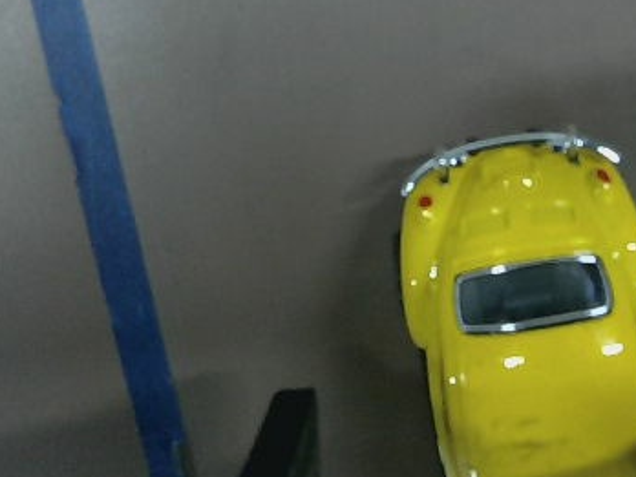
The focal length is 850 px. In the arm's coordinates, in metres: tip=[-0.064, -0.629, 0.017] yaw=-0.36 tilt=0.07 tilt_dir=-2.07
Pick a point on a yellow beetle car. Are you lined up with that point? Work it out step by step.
Yellow beetle car: pixel (527, 275)
Going straight down, the gripper lands at: (497, 430)
Offset right in the picture: about 0.004 m
Offset up in the picture: about 0.035 m
Picture right, in the arm's axes = (cos(yaw), sin(yaw)) = (cos(-0.36), sin(-0.36)) = (0.936, -0.352)
Picture up, in the arm's axes = (-sin(yaw), cos(yaw)) = (0.352, 0.936)
Move = offset right * picture right + offset up * picture up = 0.004 * (0.936, -0.352) + 0.035 * (0.352, 0.936) = (0.016, 0.031) m
Goal = tip + move = (-0.064, -0.629) + (0.016, 0.031) = (-0.048, -0.598) m
Length of the move = sqrt(0.016^2 + 0.031^2) = 0.035 m
Lined up (within 0.02 m)? 0.035 >= 0.02, so no
